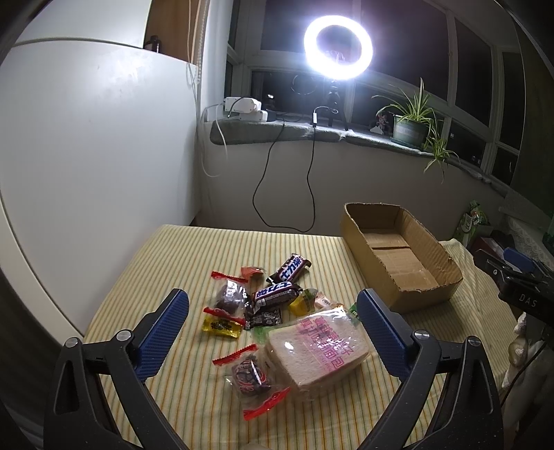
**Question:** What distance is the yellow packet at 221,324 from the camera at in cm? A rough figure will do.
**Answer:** 24cm

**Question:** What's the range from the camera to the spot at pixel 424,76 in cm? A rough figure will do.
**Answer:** 96cm

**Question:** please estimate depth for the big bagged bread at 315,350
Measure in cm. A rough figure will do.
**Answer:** 20cm

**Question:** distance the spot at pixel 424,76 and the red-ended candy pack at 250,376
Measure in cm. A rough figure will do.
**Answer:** 190cm

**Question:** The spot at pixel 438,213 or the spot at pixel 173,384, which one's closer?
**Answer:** The spot at pixel 173,384

